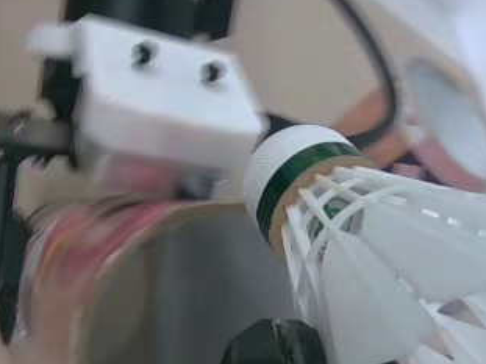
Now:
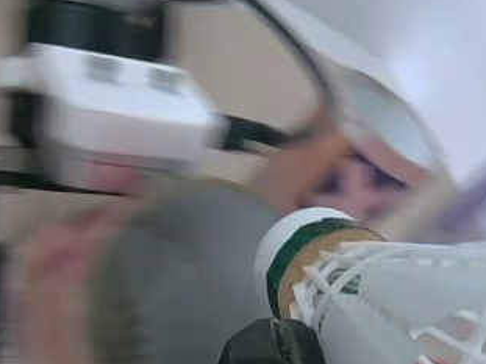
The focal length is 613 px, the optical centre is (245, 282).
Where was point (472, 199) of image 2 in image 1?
out of view
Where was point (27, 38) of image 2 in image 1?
[72, 4]
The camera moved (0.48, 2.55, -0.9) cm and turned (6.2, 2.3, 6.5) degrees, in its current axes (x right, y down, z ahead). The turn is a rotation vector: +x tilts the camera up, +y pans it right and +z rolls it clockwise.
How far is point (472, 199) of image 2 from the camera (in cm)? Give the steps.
Match in image 1: out of view, so can't triangulate
Depth by eye ≈ 46.7 cm
